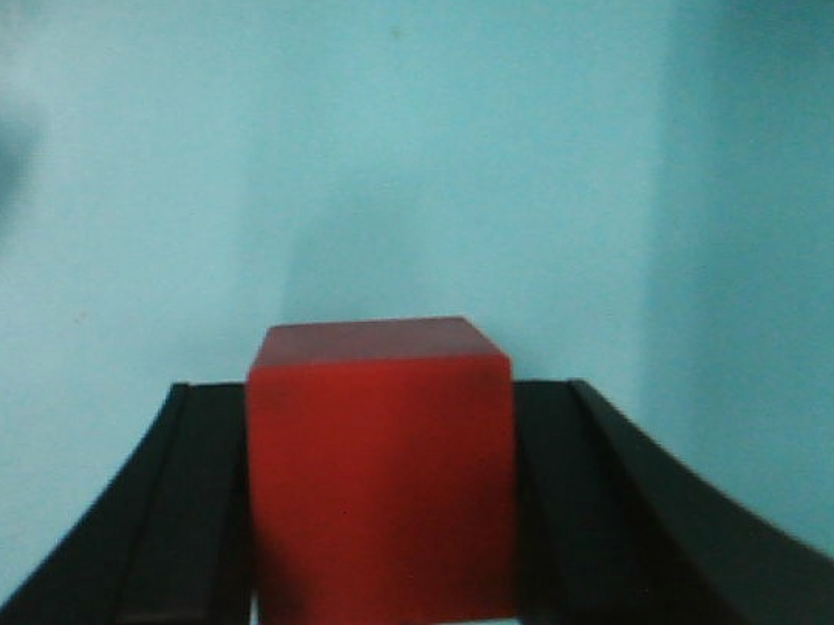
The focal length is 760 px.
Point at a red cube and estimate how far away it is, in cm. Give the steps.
Position in the image: (381, 420)
Edge pixels: (251, 478), (513, 467)
Size in the image = √((513 - 251)² + (478 - 467)²) = 262 px
True size ≈ 3.3 cm
Distance from the camera = focal length × true size / size in the image = 760 × 3.3 / 262 = 9.6 cm
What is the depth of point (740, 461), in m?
0.16
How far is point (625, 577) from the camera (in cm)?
7.9
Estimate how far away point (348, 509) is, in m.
0.10
